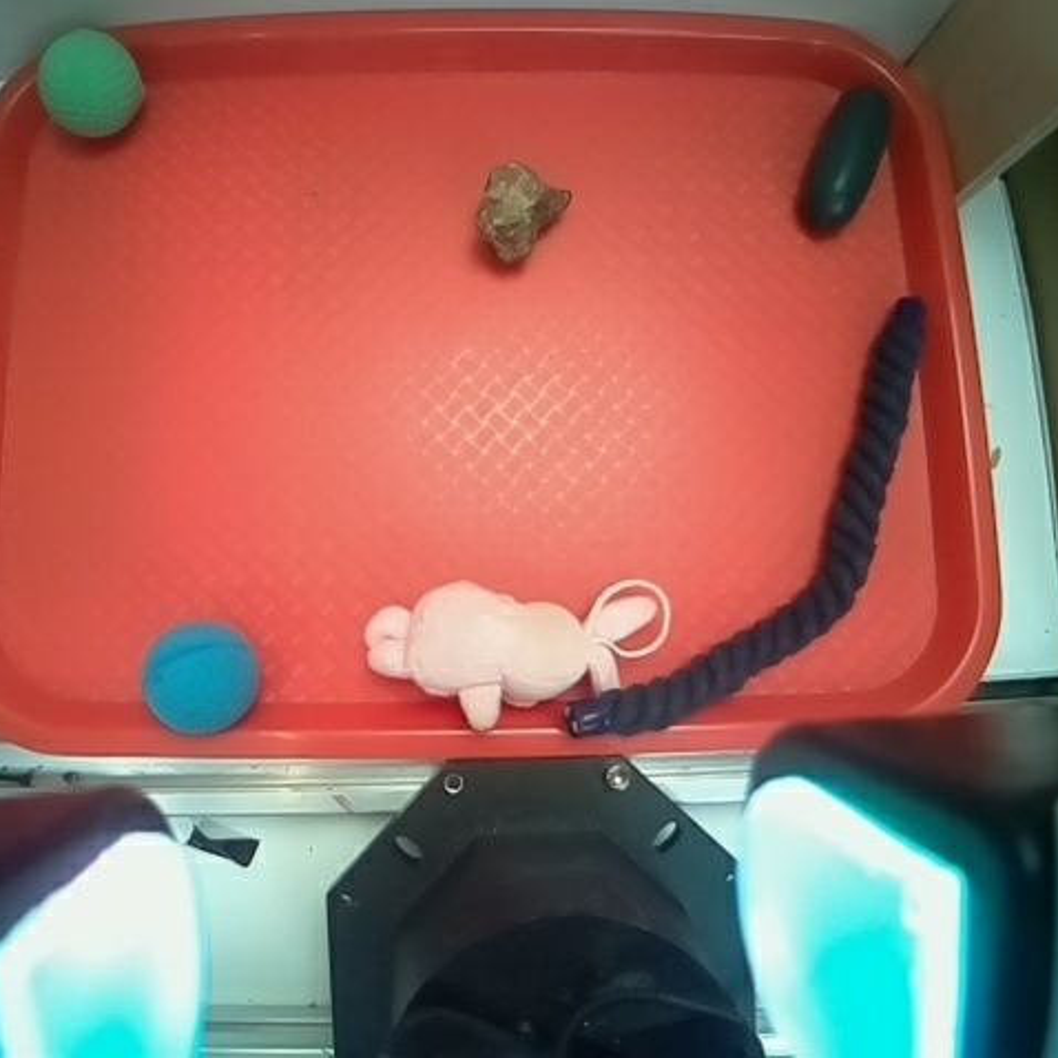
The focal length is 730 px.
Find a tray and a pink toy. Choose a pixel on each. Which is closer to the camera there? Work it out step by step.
Tray: at (260, 399), depth ≈ 28.5 cm
Pink toy: at (476, 647), depth ≈ 25.3 cm
Compare the depths: 25.3 < 28.5
Closer: pink toy
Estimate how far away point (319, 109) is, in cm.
29.5
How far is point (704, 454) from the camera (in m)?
0.29
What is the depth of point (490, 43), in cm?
29.3
